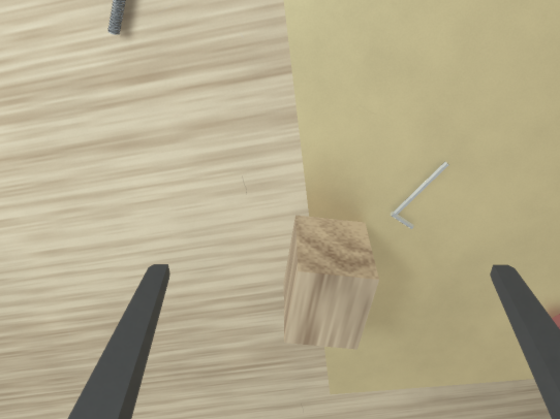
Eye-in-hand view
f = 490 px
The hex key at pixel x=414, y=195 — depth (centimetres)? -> 28.6
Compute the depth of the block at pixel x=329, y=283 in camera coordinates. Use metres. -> 0.258
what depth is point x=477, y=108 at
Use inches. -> 10.2
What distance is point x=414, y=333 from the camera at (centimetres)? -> 35.3
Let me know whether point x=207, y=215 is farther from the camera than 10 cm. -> yes
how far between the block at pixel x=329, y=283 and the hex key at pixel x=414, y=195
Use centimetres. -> 7.5
